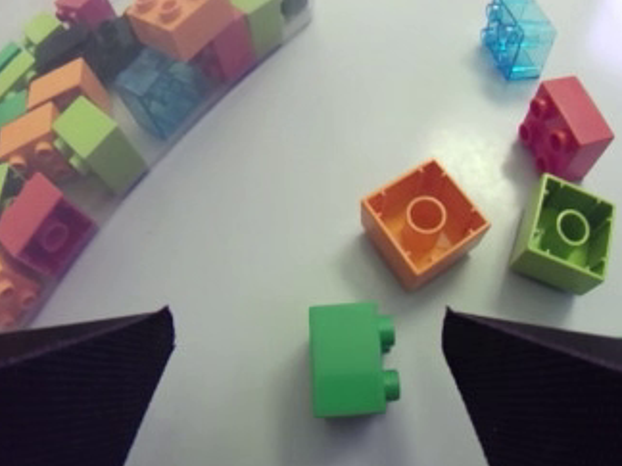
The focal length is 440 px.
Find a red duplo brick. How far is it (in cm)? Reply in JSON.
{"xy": [567, 125], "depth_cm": 13.8}
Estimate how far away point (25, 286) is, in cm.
14.6
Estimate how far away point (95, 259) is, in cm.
16.8
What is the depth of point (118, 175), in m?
0.17
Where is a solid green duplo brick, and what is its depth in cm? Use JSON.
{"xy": [354, 359], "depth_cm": 11.2}
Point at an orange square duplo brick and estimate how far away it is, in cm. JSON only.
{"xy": [425, 225], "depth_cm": 14.7}
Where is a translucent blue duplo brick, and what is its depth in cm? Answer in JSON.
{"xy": [521, 37], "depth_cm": 16.3}
